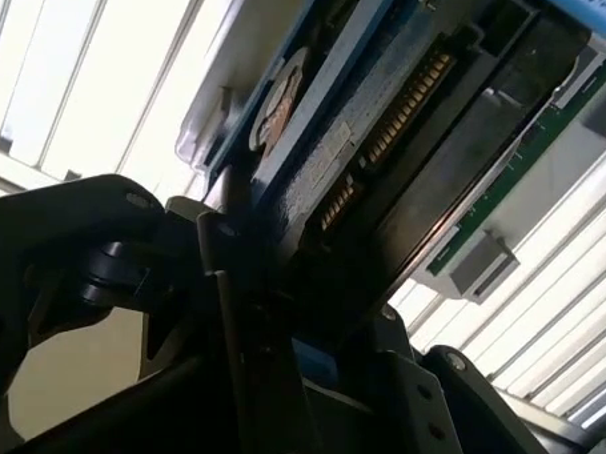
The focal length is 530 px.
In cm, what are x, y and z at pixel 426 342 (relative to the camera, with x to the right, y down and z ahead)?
(8.4, 8.0, 36.8)

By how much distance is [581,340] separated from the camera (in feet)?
1.243

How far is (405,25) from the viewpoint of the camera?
0.376 feet

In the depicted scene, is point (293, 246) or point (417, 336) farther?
point (417, 336)

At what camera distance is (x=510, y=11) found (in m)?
0.097

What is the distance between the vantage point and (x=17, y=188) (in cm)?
29.5

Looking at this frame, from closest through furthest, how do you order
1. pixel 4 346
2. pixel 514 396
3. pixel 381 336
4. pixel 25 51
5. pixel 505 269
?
pixel 4 346 < pixel 381 336 < pixel 25 51 < pixel 505 269 < pixel 514 396

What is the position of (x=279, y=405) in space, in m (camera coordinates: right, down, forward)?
(-0.004, 0.026, 0.076)

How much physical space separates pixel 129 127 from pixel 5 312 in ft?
0.743

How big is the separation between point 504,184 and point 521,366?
0.172m

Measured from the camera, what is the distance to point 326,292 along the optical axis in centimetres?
11.7

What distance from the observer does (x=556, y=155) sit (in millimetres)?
295

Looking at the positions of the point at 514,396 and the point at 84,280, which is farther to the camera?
the point at 514,396

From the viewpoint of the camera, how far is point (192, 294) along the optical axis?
101 millimetres

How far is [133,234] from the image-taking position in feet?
0.340

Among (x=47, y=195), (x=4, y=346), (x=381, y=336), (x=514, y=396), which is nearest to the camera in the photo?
(x=4, y=346)

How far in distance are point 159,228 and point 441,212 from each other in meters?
0.058

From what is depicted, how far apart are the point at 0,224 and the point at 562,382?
41.2 cm

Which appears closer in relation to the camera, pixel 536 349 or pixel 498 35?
pixel 498 35

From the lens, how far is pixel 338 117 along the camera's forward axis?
4.94 inches

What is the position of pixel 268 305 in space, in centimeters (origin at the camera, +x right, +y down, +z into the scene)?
(-0.7, 1.5, 9.7)

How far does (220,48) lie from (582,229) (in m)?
0.238

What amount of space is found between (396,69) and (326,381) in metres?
0.066
